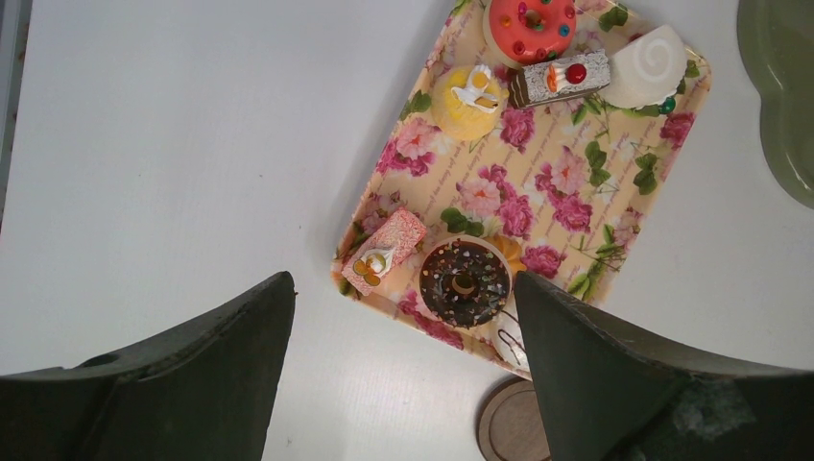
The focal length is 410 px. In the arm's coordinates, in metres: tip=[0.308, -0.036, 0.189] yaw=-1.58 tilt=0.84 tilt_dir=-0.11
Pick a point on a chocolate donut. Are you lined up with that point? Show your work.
Chocolate donut: at (465, 279)
Where the gripper would land if it went straight down: (385, 248)
Error right in the image ~ 0.057 m
Error up in the image ~ -0.022 m
Image right, in the arm's axes = (cos(yaw), sin(yaw)) = (cos(-1.58), sin(-1.58)) = (-0.009, -1.000)
Image up, in the arm's axes = (-sin(yaw), cos(yaw)) = (1.000, -0.009)
Move = error right * image right + error up * image up = 0.057 * (-0.009, -1.000) + (-0.022) * (1.000, -0.009) = (-0.023, -0.057) m
New position = tip + move = (0.308, -0.036) + (-0.023, -0.057) = (0.285, -0.093) m
Distance to move = sqrt((-0.023)**2 + (-0.057)**2) = 0.061 m
Lined up (within 0.02 m)? 0.061 >= 0.02, so no
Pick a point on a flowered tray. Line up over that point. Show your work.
Flowered tray: at (552, 184)
Where the gripper would land if it went straight down: (385, 248)
Error right in the image ~ 0.138 m
Error up in the image ~ 0.047 m
Image right, in the arm's axes = (cos(yaw), sin(yaw)) = (cos(-1.58), sin(-1.58)) = (-0.009, -1.000)
Image up, in the arm's axes = (-sin(yaw), cos(yaw)) = (1.000, -0.009)
Move = error right * image right + error up * image up = 0.138 * (-0.009, -1.000) + 0.047 * (1.000, -0.009) = (0.046, -0.138) m
New position = tip + move = (0.308, -0.036) + (0.046, -0.138) = (0.354, -0.174) m
Distance to move = sqrt(0.046**2 + (-0.138)**2) = 0.145 m
Lined up before moving (within 0.02 m)? 0.145 >= 0.02, so no
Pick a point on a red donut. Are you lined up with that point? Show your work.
Red donut: at (530, 26)
Where the gripper would land if it went straight down: (385, 248)
Error right in the image ~ 0.106 m
Error up in the image ~ 0.158 m
Image right, in the arm's axes = (cos(yaw), sin(yaw)) = (cos(-1.58), sin(-1.58)) = (-0.009, -1.000)
Image up, in the arm's axes = (-sin(yaw), cos(yaw)) = (1.000, -0.009)
Move = error right * image right + error up * image up = 0.106 * (-0.009, -1.000) + 0.158 * (1.000, -0.009) = (0.157, -0.107) m
New position = tip + move = (0.308, -0.036) + (0.157, -0.107) = (0.465, -0.143) m
Distance to move = sqrt(0.157**2 + (-0.107)**2) = 0.190 m
Lined up (within 0.02 m)? 0.190 >= 0.02, so no
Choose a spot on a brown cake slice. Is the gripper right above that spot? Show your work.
Brown cake slice: at (563, 79)
Where the gripper would land if it went straight down: (385, 248)
Error right in the image ~ 0.126 m
Error up in the image ~ 0.118 m
Image right, in the arm's axes = (cos(yaw), sin(yaw)) = (cos(-1.58), sin(-1.58)) = (-0.009, -1.000)
Image up, in the arm's axes = (-sin(yaw), cos(yaw)) = (1.000, -0.009)
Move = error right * image right + error up * image up = 0.126 * (-0.009, -1.000) + 0.118 * (1.000, -0.009) = (0.117, -0.127) m
New position = tip + move = (0.308, -0.036) + (0.117, -0.127) = (0.425, -0.163) m
Distance to move = sqrt(0.117**2 + (-0.127)**2) = 0.173 m
Lined up (within 0.02 m)? 0.173 >= 0.02, so no
